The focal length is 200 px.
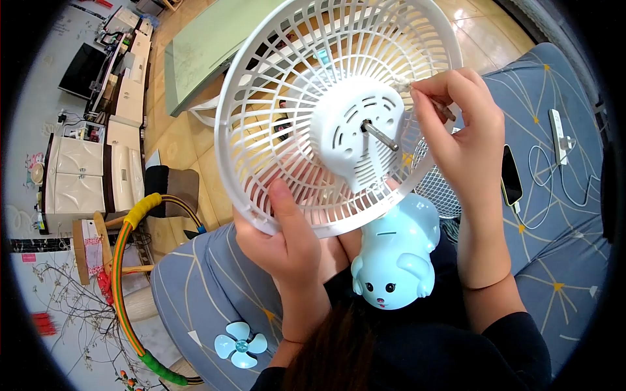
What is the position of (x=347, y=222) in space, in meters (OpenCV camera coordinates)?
(0.041, 0.032, 0.216)

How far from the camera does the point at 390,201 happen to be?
22.5 cm

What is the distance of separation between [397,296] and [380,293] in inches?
0.97

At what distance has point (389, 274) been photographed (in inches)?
8.69

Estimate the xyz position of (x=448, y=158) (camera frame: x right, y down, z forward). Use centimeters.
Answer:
(10.2, -2.6, 12.1)

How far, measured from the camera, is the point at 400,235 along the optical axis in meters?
0.250

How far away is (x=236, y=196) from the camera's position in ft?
0.395

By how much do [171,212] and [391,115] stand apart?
106.6 cm

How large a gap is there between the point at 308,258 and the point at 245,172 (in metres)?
0.087

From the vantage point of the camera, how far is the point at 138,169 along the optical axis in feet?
3.623

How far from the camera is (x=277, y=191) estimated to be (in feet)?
0.509

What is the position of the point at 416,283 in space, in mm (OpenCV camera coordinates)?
(139, 118, 216)

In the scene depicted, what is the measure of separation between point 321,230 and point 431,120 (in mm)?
147

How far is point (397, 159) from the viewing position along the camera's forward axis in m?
0.200

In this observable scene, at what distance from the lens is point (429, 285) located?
218mm

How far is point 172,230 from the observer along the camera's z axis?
1164 millimetres
